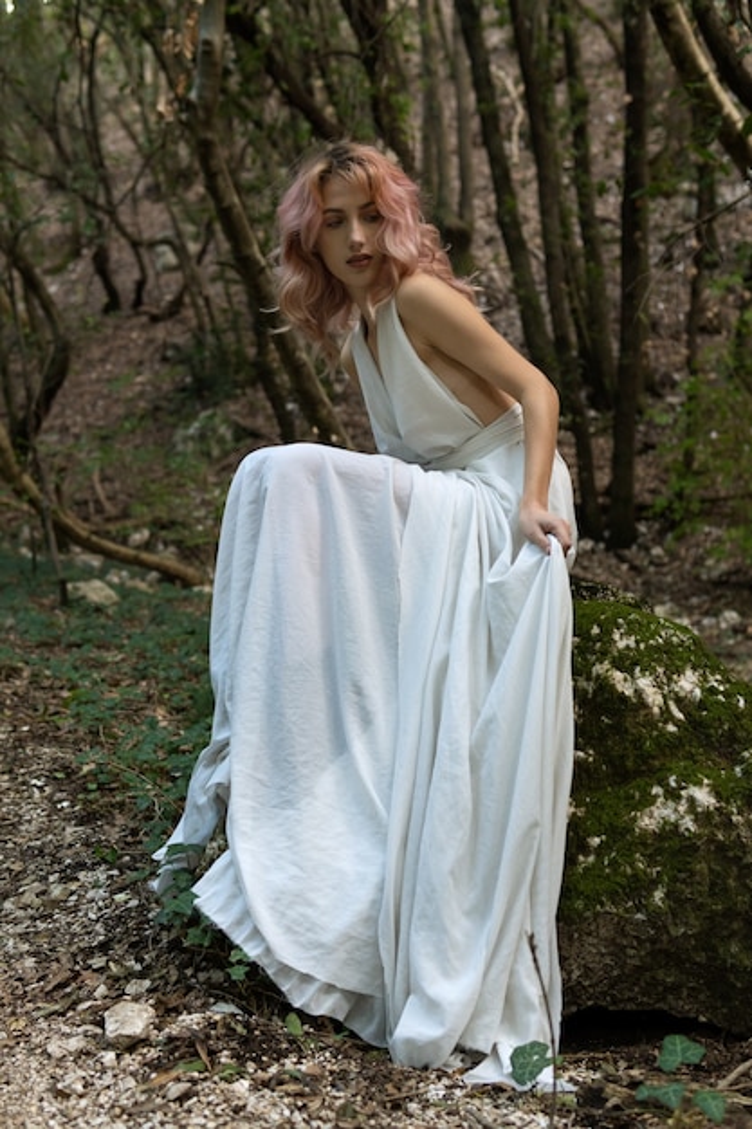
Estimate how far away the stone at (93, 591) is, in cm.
682.0
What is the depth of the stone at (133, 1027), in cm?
241.0
